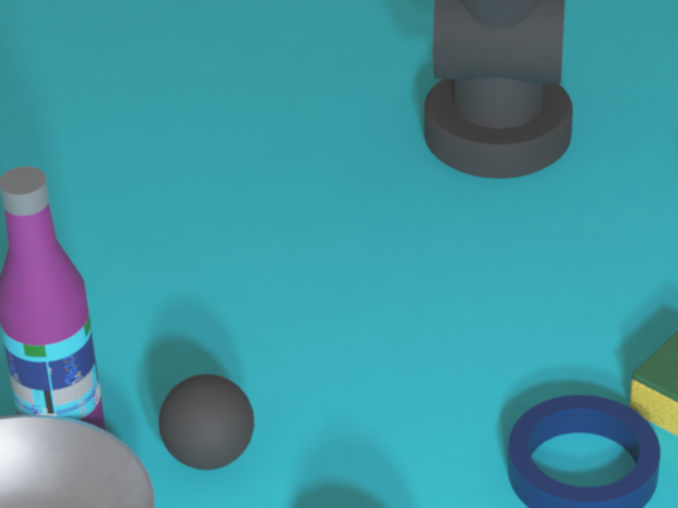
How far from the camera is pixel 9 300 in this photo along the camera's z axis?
4.387ft

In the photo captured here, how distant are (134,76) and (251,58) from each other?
10.6 cm

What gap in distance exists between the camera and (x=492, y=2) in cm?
156.6

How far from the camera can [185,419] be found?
4.511ft

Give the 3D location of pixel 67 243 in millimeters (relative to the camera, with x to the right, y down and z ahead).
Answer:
(-217, -8, 1616)

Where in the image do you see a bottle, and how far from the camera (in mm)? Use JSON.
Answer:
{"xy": [44, 310], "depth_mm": 1334}

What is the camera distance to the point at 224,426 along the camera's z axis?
1.375m

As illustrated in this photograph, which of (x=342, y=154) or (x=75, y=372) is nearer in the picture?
(x=75, y=372)

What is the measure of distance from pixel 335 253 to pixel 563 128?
224 millimetres

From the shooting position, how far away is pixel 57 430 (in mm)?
1389

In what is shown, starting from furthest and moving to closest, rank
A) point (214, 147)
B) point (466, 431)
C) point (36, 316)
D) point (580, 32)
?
1. point (580, 32)
2. point (214, 147)
3. point (466, 431)
4. point (36, 316)

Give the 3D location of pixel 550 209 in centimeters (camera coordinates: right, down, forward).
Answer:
(17.1, -3.6, 163.1)

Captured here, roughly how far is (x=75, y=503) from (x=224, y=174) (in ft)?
1.279

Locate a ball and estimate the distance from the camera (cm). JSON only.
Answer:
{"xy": [206, 422], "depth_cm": 137.2}

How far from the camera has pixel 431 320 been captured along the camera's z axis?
60.28 inches

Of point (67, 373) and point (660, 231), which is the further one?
point (660, 231)

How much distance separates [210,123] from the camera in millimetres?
1737

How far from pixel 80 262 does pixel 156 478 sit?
25.1 centimetres

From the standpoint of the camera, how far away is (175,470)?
1.417 metres
